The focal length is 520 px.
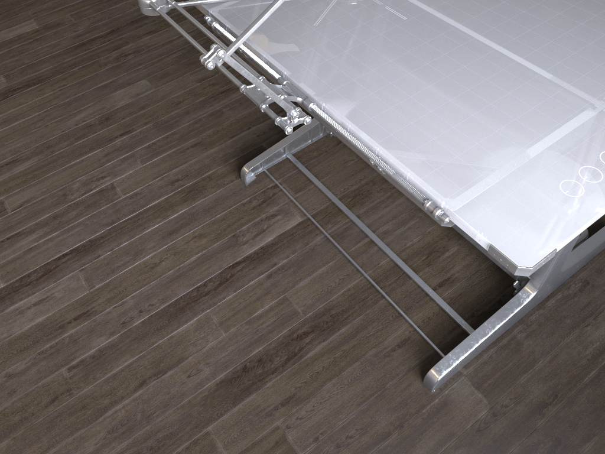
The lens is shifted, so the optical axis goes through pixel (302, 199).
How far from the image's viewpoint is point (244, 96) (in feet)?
8.01

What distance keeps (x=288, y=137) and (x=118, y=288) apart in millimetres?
855

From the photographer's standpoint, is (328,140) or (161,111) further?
(161,111)

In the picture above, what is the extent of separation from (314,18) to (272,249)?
832 mm

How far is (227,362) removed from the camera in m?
1.62

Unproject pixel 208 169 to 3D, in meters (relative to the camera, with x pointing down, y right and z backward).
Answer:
(-0.12, -0.39, -2.16)

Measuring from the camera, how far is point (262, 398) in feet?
5.05

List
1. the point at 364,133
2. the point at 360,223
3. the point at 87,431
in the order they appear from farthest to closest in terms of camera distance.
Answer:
1. the point at 360,223
2. the point at 87,431
3. the point at 364,133

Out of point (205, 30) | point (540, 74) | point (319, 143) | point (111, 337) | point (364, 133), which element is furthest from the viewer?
point (319, 143)

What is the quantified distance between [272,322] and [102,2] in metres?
2.37

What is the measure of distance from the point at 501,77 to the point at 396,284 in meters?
0.81

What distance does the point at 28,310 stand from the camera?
5.90 feet

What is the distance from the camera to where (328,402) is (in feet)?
4.97

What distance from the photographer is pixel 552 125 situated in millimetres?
1067

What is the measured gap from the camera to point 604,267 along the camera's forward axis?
1.72 metres

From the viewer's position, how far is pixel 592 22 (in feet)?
4.25

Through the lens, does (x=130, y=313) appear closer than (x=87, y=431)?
No

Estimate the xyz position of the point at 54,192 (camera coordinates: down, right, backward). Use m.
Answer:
(-0.03, -1.02, -2.14)

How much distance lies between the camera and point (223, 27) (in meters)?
1.41

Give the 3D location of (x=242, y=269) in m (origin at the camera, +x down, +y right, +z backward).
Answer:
(0.24, -0.21, -1.83)

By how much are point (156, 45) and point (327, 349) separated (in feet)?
6.30

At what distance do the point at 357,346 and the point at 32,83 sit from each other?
2122mm

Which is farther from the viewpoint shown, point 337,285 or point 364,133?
point 337,285
